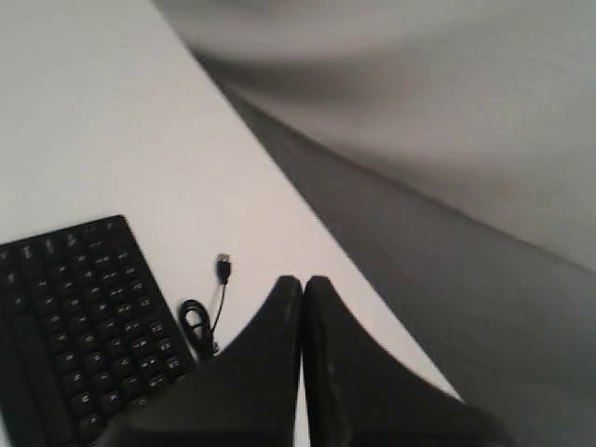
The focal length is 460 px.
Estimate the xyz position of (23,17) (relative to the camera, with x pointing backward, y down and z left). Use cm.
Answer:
(-63.3, -25.8, 37.4)

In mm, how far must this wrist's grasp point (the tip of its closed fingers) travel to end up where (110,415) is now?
316

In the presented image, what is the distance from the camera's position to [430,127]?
27.37 inches

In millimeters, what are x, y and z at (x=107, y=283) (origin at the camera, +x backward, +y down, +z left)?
(-431, 73, 177)

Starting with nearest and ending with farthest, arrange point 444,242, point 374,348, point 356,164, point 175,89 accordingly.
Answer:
point 374,348, point 175,89, point 444,242, point 356,164

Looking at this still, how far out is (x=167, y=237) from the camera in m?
0.507

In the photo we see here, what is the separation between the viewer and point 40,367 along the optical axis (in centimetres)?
37.1

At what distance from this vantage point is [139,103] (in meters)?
0.614

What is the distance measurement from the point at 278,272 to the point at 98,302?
0.197 meters

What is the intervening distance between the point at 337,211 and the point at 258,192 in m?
0.304

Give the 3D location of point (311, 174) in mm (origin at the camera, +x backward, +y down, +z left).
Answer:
(-902, -61, -28)

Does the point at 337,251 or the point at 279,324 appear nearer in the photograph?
the point at 279,324

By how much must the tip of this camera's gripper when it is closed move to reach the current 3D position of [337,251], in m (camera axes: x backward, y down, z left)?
(-0.470, 0.026, -0.050)

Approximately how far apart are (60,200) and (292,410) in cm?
48.8

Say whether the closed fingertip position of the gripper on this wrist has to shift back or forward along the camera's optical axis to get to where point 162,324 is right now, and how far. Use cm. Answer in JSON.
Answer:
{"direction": "forward", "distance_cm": 30.5}

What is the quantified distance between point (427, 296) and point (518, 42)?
1.346ft

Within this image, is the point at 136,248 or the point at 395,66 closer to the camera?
the point at 136,248

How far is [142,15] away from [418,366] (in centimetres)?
65.4

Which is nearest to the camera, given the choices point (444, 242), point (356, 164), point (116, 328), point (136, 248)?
point (116, 328)

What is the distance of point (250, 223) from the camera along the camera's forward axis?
0.562 meters

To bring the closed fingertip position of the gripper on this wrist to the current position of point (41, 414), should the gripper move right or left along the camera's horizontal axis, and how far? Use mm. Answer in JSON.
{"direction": "left", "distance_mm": 196}

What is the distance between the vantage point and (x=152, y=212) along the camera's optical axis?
1.698 ft

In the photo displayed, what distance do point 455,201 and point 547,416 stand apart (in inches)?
13.64

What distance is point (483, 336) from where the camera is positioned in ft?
2.370

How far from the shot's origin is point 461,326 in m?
0.744

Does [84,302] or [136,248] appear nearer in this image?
[84,302]

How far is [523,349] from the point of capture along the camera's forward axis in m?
0.684
